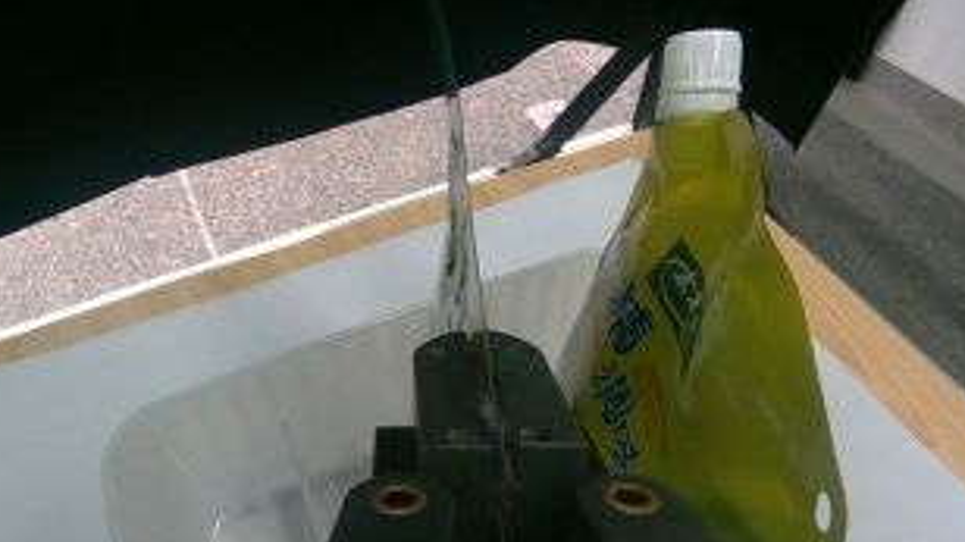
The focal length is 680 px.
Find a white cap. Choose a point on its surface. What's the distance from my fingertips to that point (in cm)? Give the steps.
Where the fingertips would meet: at (466, 389), depth ~ 11.2 cm
White cap: at (703, 54), depth ~ 17.6 cm
Forward = object depth - fingertip depth = 17.6 - 11.2 = 6.4 cm
Right of the fingertips ~ 6.7 cm
Down from the fingertips ~ -8.3 cm
Distance = sqrt(forward**2 + right**2 + down**2) = sqrt(6.4**2 + 6.7**2 + (-8.3)**2) = 12.4 cm
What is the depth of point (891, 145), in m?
1.430
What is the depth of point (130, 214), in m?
1.392
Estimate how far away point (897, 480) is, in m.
0.329
